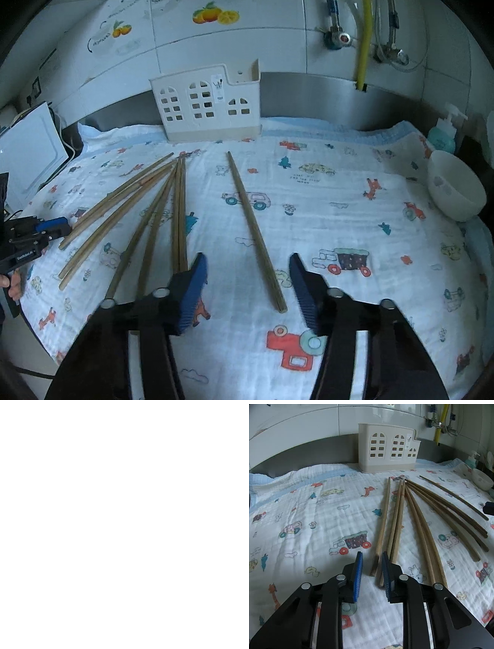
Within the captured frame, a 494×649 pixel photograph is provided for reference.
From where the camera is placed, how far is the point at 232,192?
0.22 metres

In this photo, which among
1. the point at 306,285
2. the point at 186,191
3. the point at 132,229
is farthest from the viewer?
the point at 186,191

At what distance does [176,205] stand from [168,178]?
6.9 centimetres

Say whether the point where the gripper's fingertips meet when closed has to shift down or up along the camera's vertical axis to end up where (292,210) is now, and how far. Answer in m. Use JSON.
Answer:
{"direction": "up", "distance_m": 0.035}

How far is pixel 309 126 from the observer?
0.35m

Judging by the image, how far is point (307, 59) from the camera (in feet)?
0.94

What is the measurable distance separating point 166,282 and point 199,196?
0.11 m

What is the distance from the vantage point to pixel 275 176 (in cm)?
24.1

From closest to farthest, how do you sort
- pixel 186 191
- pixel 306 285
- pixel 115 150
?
pixel 306 285
pixel 186 191
pixel 115 150

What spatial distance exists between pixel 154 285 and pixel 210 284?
5.2 cm

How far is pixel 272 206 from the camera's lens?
0.666 ft

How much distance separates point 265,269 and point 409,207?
0.677 ft

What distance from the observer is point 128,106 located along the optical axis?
1.219 ft

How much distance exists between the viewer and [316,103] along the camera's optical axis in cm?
33.6

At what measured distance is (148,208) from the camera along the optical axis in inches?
8.42

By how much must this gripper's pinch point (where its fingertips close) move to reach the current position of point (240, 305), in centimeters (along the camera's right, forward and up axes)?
(-0.6, 0.4, -3.7)

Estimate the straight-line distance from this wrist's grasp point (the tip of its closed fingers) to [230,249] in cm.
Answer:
4.3

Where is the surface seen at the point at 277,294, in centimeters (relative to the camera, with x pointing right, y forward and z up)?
(2.4, 13.4, -6.5)

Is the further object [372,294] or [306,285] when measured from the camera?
[372,294]

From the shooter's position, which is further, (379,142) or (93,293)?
(379,142)

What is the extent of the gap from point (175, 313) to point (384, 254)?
0.599 feet

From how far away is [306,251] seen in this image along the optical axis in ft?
0.53

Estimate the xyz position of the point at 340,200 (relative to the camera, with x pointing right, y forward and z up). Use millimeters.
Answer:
(109, 201, 10)

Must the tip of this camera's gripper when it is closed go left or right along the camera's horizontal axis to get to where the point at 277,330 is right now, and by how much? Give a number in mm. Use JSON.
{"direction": "right", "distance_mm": 22}

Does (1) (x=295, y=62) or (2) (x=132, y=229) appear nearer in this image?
(2) (x=132, y=229)

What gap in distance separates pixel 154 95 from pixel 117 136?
8.53 inches

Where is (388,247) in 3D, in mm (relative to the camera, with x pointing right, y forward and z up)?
(144, 149, -39)
